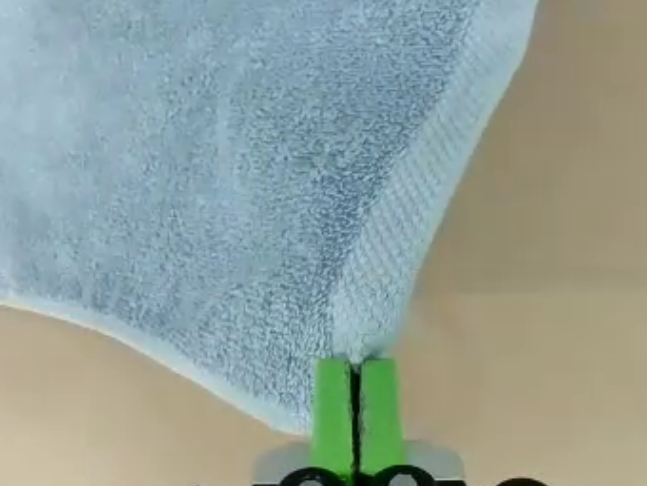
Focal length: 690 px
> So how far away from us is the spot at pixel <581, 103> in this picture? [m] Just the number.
0.256
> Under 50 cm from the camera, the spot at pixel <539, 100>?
yes
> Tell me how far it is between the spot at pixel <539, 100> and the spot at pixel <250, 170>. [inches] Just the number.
4.5
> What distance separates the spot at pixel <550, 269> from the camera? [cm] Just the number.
27.0
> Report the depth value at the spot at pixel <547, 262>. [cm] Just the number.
27.0
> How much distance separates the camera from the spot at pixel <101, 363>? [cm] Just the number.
30.9
